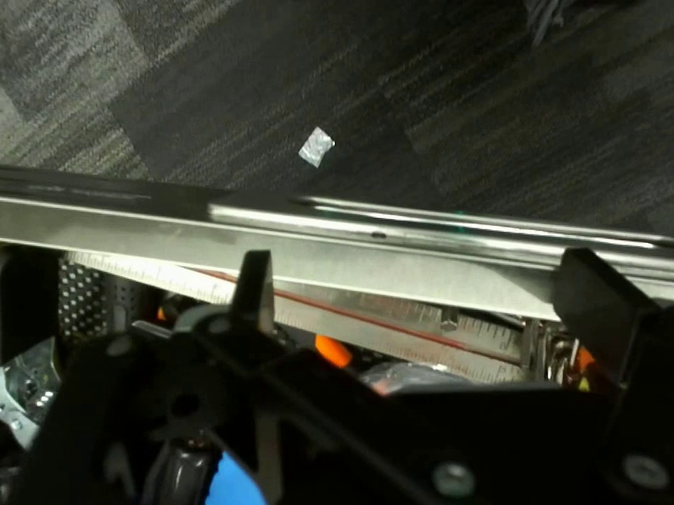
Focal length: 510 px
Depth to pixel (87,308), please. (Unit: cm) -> Roughly 30.8 centimeters from the viewpoint.
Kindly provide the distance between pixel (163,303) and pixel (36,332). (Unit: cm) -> It comes to 7.4 centimeters.
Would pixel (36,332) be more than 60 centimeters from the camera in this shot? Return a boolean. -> false
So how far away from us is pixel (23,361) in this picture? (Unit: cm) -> Depth: 29.3 centimeters.
